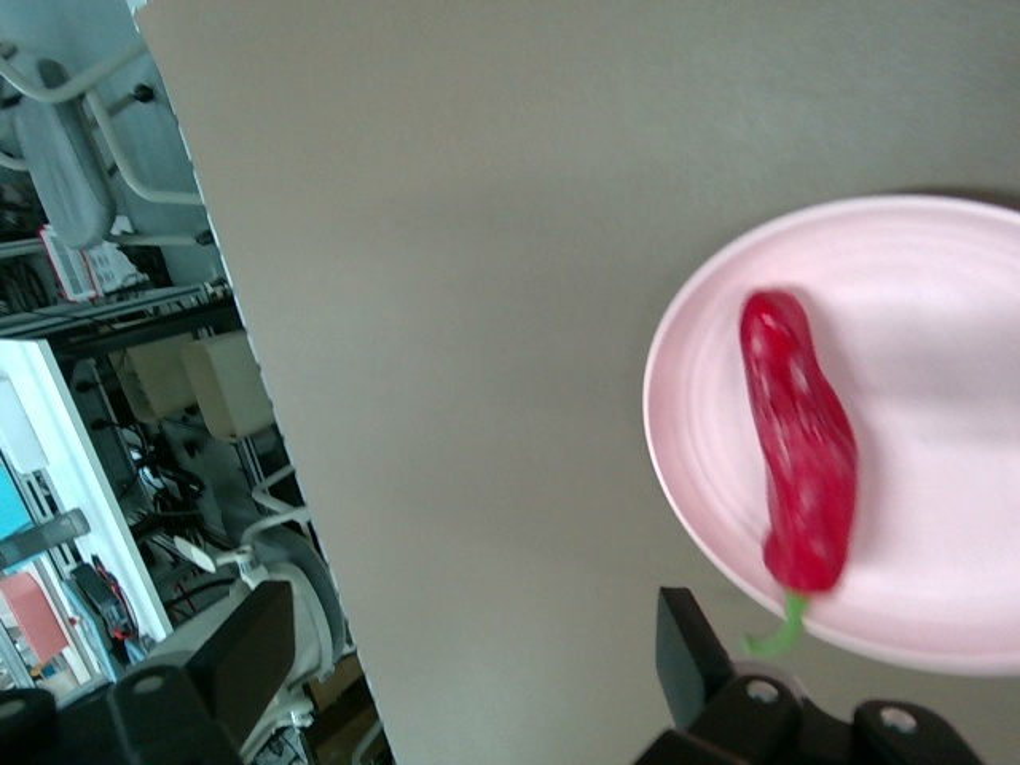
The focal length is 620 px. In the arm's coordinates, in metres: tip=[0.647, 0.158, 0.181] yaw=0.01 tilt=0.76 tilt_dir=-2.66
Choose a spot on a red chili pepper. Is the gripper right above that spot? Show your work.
Red chili pepper: at (805, 434)
Where the gripper would land: (737, 402)
Offset right in the picture ≈ 0.038 m
Offset up in the picture ≈ 0.006 m (measured in the arm's xy plane; from this camera angle, the point appears below the landing spot)
Picture right, in the arm's axes = (cos(yaw), sin(yaw)) = (cos(0.01), sin(0.01)) = (1.000, 0.010)
Picture up, in the arm's axes = (-sin(yaw), cos(yaw)) = (-0.010, 1.000)
Move = offset right × picture right + offset up × picture up = 0.038 × (1.000, 0.010) + 0.006 × (-0.010, 1.000) = (0.038, 0.006) m
Target = tip + move = (0.647, 0.158) + (0.038, 0.006) = (0.685, 0.164) m
Distance to move = √(0.038² + 0.006²) = 0.038 m
Lined up (within 0.02 m)? 0.038 ≥ 0.02, so no
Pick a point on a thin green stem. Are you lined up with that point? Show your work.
Thin green stem: at (794, 606)
Where the gripper would land: (737, 402)
Offset right in the picture ≈ 0.046 m
Offset up in the picture ≈ -0.084 m
Picture right, in the arm's axes = (cos(yaw), sin(yaw)) = (cos(0.01), sin(0.01)) = (1.000, 0.010)
Picture up, in the arm's axes = (-sin(yaw), cos(yaw)) = (-0.010, 1.000)
Move = offset right × picture right + offset up × picture up = 0.046 × (1.000, 0.010) + (-0.084) × (-0.010, 1.000) = (0.047, -0.084) m
Target = tip + move = (0.647, 0.158) + (0.047, -0.084) = (0.694, 0.074) m
Distance to move = √(0.047² + (-0.084)²) = 0.096 m
Lined up (within 0.02 m)? 0.096 ≥ 0.02, so no
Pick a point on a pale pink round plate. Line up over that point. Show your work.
Pale pink round plate: at (904, 279)
Where the gripper would land: (737, 402)
Offset right in the picture ≈ 0.057 m
Offset up in the picture ≈ 0.066 m
Picture right, in the arm's axes = (cos(yaw), sin(yaw)) = (cos(0.01), sin(0.01)) = (1.000, 0.010)
Picture up, in the arm's axes = (-sin(yaw), cos(yaw)) = (-0.010, 1.000)
Move = offset right × picture right + offset up × picture up = 0.057 × (1.000, 0.010) + 0.066 × (-0.010, 1.000) = (0.056, 0.067) m
Target = tip + move = (0.647, 0.158) + (0.056, 0.067) = (0.703, 0.225) m
Distance to move = √(0.056² + 0.067²) = 0.087 m
Lined up to begin with (within 0.02 m)? 0.087 ≥ 0.02, so no
